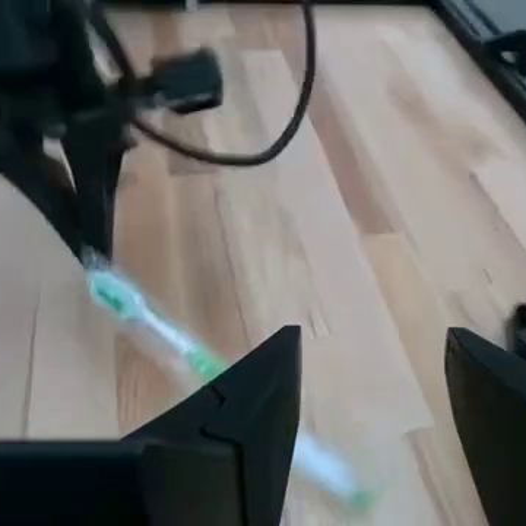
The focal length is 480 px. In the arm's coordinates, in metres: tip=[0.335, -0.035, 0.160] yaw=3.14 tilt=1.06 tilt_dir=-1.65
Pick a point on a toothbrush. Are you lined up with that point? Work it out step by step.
Toothbrush: pixel (320, 466)
Where the gripper would land, going straight down: (304, 515)
Offset right in the picture ≈ 0.008 m
Offset up in the picture ≈ 0.024 m
Picture right, in the arm's axes = (cos(yaw), sin(yaw)) = (cos(3.14), sin(3.14)) = (-1.000, 0.002)
Picture up, in the arm's axes = (-sin(yaw), cos(yaw)) = (-0.002, -1.000)
Move = offset right × picture right + offset up × picture up = 0.008 × (-1.000, 0.002) + 0.024 × (-0.002, -1.000) = (-0.008, -0.024) m
New position = tip + move = (0.335, -0.035) + (-0.008, -0.024) = (0.327, -0.059) m
Length of the move = √((-0.008)² + (-0.024)²) = 0.025 m
Lined up (within 0.02 m)? 0.025 ≥ 0.02, so no
